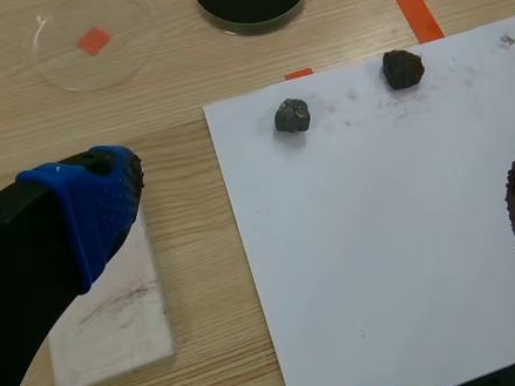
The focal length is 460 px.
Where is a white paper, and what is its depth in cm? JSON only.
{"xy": [398, 283], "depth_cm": 26.5}
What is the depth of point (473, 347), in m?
0.250
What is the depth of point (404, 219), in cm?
28.0
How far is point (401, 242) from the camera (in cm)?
27.4
